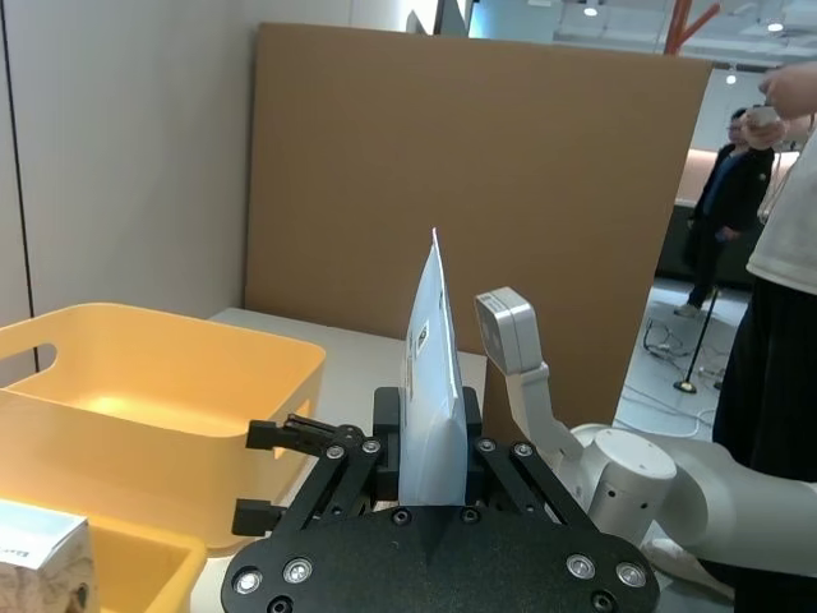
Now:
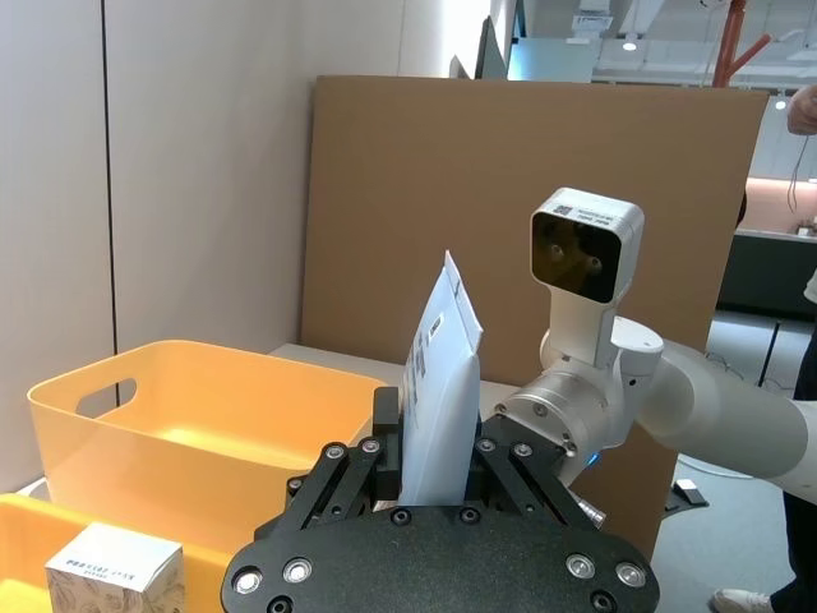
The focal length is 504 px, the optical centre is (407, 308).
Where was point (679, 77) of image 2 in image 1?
[637, 46]
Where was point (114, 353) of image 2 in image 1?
[30, 314]
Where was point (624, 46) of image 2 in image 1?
[585, 11]
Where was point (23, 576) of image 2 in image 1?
out of view
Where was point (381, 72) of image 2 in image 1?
[331, 23]
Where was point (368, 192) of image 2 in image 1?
[313, 150]
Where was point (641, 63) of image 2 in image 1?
[601, 29]
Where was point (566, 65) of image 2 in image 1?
[527, 28]
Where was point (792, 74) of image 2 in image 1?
[743, 49]
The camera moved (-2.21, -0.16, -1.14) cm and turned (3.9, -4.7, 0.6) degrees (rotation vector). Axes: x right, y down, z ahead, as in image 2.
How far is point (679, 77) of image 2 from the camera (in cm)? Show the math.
Same point in image 1: (637, 46)
Lens distortion: small
Corrected for the turn = (637, 46) rotated by (-3.9, 4.7, -0.6) degrees = (678, 76)
Parallax in x = 678 - 679 = -1 px, too small to triangulate
Estimated depth ≈ 391.8 cm
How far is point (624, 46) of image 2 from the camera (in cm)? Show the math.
Same point in image 1: (585, 11)
Lens distortion: small
Corrected for the turn = (585, 11) rotated by (-3.9, 4.7, -0.6) degrees = (622, 45)
Parallax in x = 622 - 624 = -2 px, too small to triangulate
Estimated depth ≈ 400.2 cm
